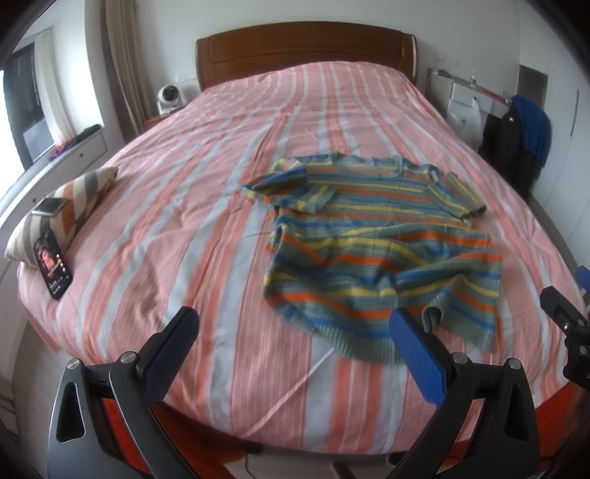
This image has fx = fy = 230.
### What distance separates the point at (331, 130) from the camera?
63.7 cm

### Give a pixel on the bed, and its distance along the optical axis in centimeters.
(184, 206), 39.4 cm

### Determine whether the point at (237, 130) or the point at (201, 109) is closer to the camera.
the point at (237, 130)

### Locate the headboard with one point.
(306, 48)

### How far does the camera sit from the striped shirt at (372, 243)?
27.1 cm

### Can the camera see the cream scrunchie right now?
no

